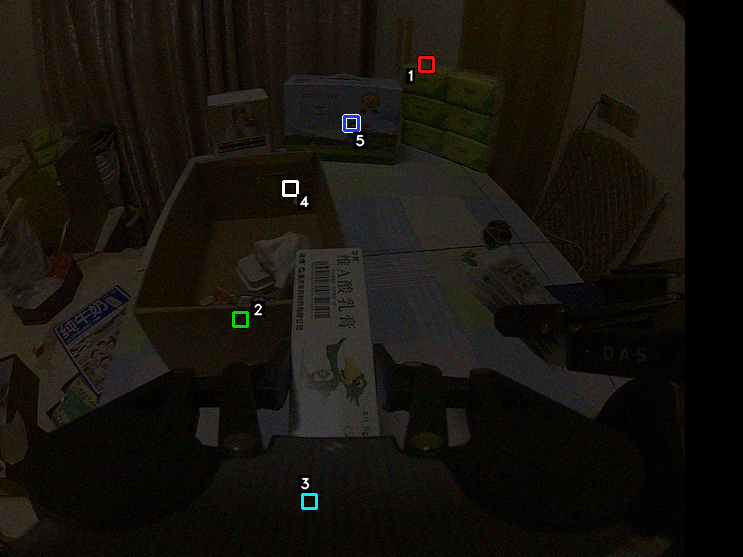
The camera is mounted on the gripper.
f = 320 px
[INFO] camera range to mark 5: 70 cm
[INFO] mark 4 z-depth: 55 cm
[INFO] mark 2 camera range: 27 cm
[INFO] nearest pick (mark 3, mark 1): Mark 3
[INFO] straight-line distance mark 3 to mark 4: 55 cm
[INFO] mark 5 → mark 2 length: 59 cm
